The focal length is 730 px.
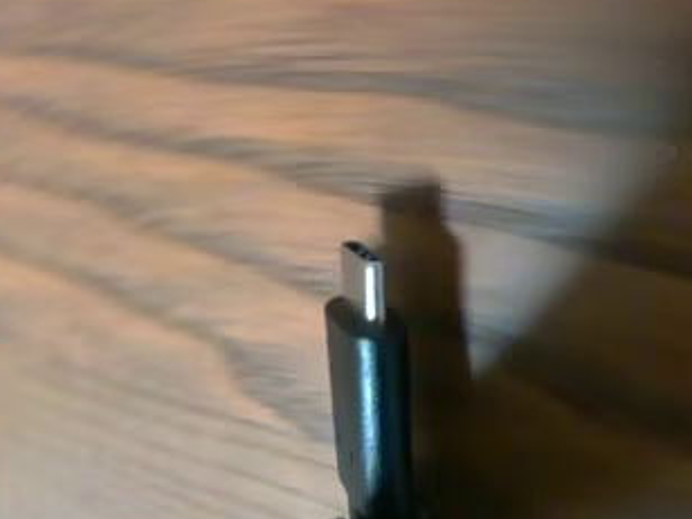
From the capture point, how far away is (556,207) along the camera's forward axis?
6.7 centimetres

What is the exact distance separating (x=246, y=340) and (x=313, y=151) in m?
0.031

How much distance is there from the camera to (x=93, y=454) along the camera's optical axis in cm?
13.7

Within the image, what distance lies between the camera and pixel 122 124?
0.326ft

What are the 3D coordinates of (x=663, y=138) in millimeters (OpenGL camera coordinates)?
(26, 10, -60)

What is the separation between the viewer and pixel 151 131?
9.7 cm

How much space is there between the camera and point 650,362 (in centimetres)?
6.7

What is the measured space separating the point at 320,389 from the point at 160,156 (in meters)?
0.037

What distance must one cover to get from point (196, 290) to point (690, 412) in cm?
6.5

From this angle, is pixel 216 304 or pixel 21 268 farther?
pixel 21 268

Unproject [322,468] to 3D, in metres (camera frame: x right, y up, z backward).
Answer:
(-0.003, -0.029, -0.099)

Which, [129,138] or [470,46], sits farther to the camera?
[129,138]

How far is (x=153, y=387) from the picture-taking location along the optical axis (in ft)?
0.383

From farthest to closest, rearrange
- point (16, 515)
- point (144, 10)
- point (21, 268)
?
point (16, 515) → point (21, 268) → point (144, 10)

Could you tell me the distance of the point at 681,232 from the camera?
0.062m

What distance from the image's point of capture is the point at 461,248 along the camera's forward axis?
2.94 inches

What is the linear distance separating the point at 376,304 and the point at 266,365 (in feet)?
0.087

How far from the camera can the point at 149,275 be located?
0.352ft

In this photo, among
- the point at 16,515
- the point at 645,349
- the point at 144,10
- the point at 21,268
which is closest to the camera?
the point at 645,349

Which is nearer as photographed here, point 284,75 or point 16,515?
point 284,75

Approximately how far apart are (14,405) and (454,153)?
0.118m

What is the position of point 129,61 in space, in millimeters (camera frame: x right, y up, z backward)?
(-27, 25, -95)
